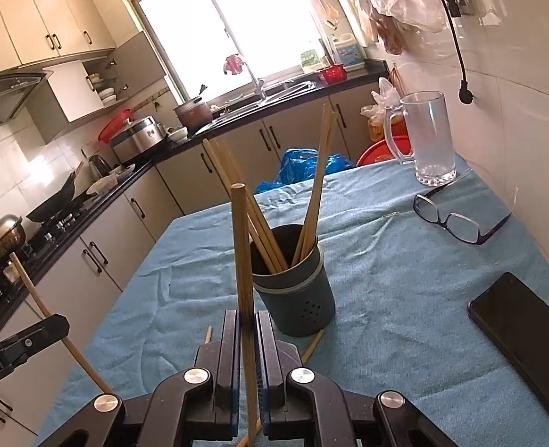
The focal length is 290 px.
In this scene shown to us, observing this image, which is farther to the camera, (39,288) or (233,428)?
(39,288)

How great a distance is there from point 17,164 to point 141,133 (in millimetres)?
806

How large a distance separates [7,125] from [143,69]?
1.080 meters

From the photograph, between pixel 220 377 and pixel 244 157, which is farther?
pixel 244 157

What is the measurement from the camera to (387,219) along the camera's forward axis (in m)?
0.422

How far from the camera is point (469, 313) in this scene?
9.46 inches

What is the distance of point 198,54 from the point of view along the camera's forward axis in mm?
1825

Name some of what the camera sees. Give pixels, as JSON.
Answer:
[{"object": "black phone", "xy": [530, 342]}, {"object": "clear glass mug", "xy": [431, 139]}]

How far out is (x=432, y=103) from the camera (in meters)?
0.379

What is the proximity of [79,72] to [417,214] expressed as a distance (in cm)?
203.9

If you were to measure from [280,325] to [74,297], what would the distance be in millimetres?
1024

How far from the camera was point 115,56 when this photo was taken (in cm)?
172.6

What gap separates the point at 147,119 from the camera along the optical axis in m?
1.578

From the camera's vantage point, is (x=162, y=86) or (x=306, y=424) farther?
(x=162, y=86)

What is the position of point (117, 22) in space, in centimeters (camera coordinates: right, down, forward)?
(-113.2, -157.8, 157.7)

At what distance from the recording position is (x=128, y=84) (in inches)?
72.86

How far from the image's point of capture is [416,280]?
30.8 centimetres

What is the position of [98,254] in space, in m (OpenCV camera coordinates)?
(-0.770, 0.128, 1.103)
